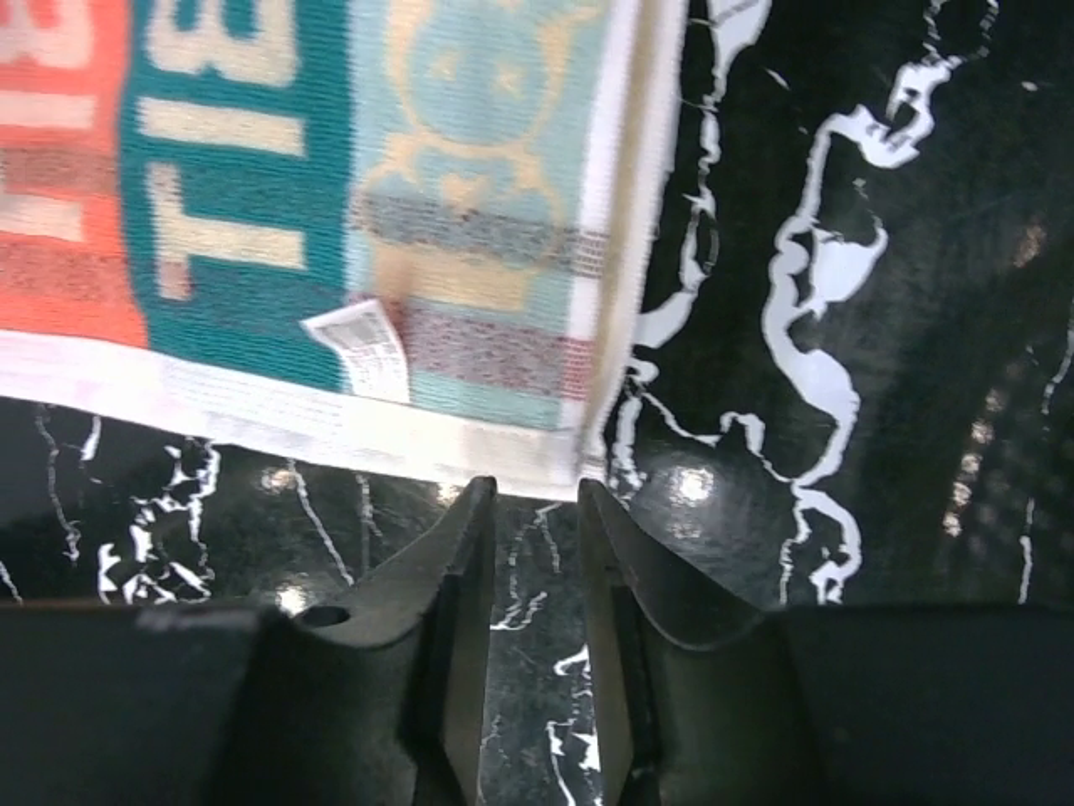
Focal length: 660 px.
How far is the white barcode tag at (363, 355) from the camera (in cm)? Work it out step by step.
True size ≈ 2.7 cm
Opposite edges: (339, 309), (388, 401)
Size in pixels = √((388 - 339)² + (401 - 309)²) = 104 px
Depth = focal length · true size / size in pixels = 660 · 2.7 / 104 = 17.1 cm
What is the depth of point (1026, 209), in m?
0.139
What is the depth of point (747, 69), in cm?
14.2
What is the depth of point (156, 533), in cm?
22.4
